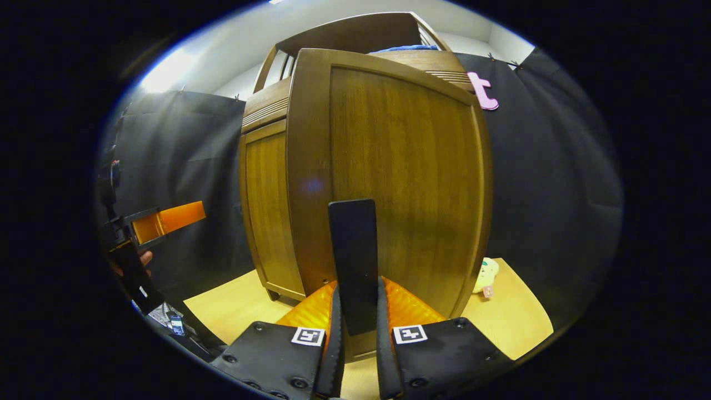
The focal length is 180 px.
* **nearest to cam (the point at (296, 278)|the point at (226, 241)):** point at (296, 278)
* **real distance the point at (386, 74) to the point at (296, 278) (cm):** 51
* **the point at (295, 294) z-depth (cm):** 43
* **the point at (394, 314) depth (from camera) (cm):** 8
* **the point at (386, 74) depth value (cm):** 15
